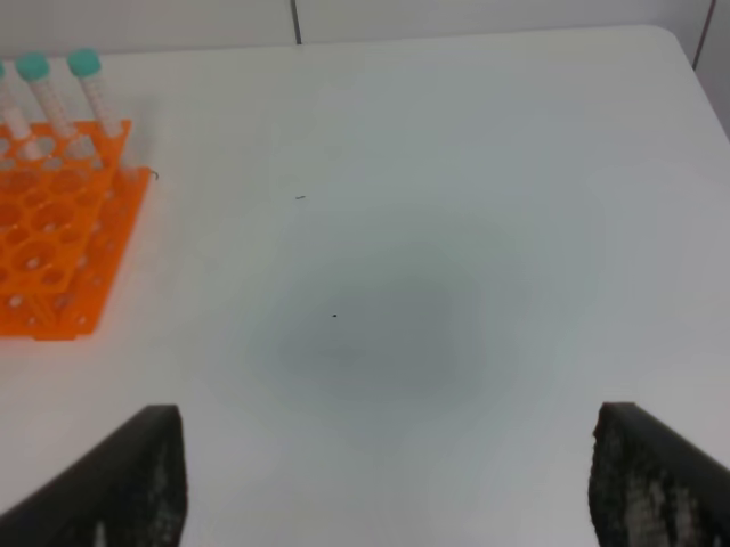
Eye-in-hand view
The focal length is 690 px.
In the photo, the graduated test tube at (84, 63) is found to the left of the gripper.
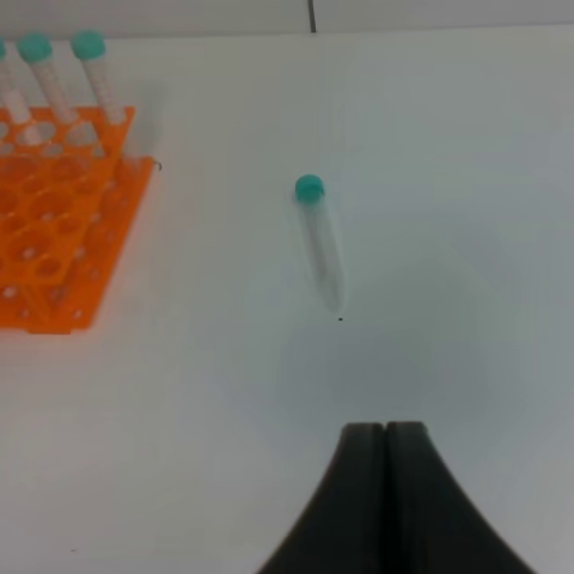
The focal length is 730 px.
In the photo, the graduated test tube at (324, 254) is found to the left of the gripper.
